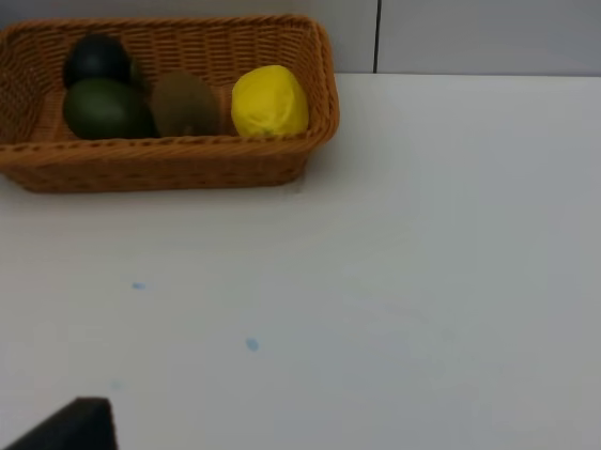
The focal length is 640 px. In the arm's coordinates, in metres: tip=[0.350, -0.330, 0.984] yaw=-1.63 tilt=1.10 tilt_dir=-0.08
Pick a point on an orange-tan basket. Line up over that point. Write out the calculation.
Orange-tan basket: pixel (172, 160)
Where the gripper would land: below the image
Gap right in the image ≈ -0.110 m
Gap up in the image ≈ 0.287 m
Image right, in the arm's axes = (cos(yaw), sin(yaw)) = (cos(-1.63), sin(-1.63)) = (-0.059, -0.998)
Image up, in the arm's axes = (-sin(yaw), cos(yaw)) = (0.998, -0.059)
Move = gap right * image right + gap up * image up = -0.110 * (-0.059, -0.998) + 0.287 * (0.998, -0.059) = (0.293, 0.093) m
Goal = tip + move = (0.350, -0.330) + (0.293, 0.093) = (0.643, -0.237) m
Distance to move = sqrt(0.293^2 + 0.093^2) = 0.307 m
Lined up before moving (within 0.02 m)? 0.307 >= 0.02, so no
